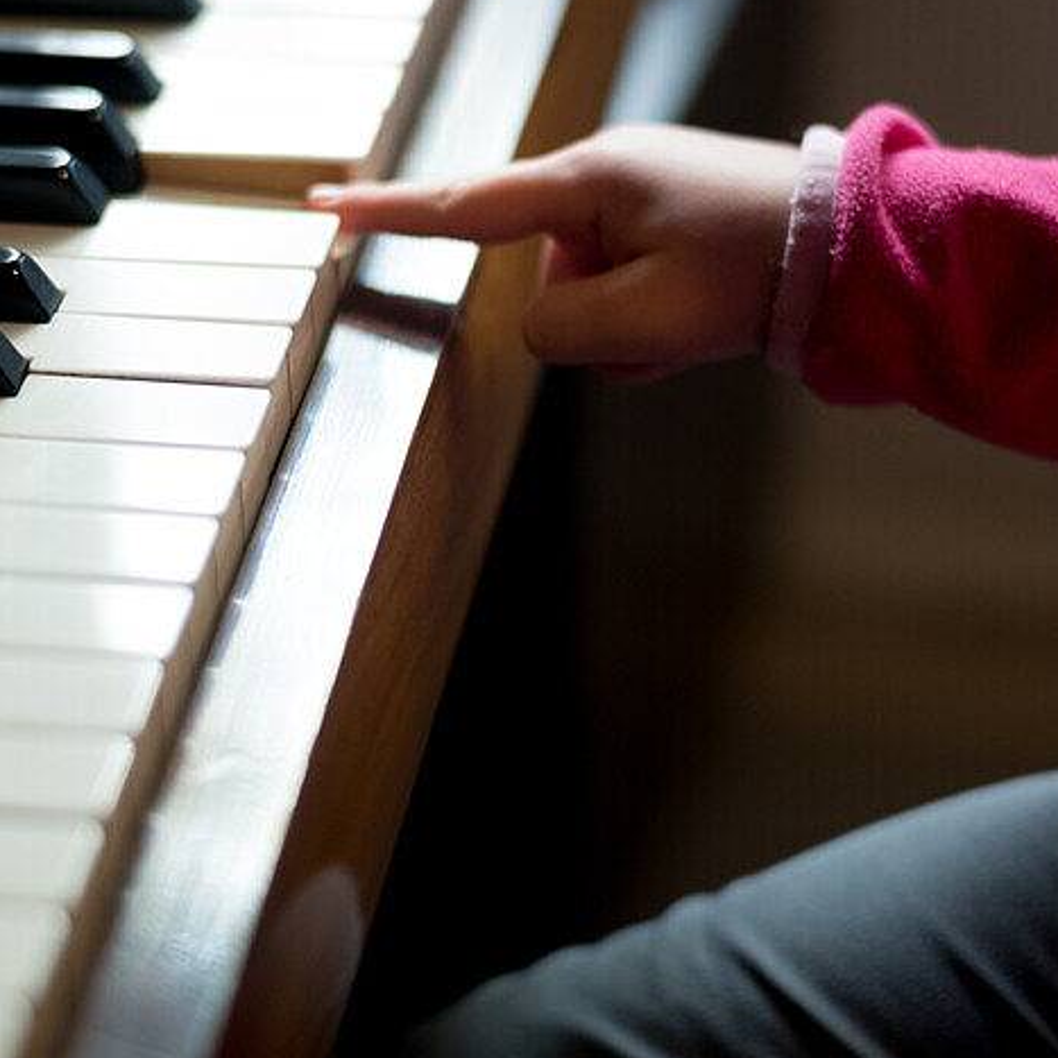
At full length, the white cuff at pixel (805, 248) measures close to 2.2 inches.
From the white piano key at pixel (191, 44) to the white cuff at pixel (805, 248) it is 6.1 inches.
The range from the camera to the white cuff at pixel (805, 248) is 31.8 inches.
Along the camera's viewing axis, the white piano key at pixel (191, 44) is 33.2 inches out.
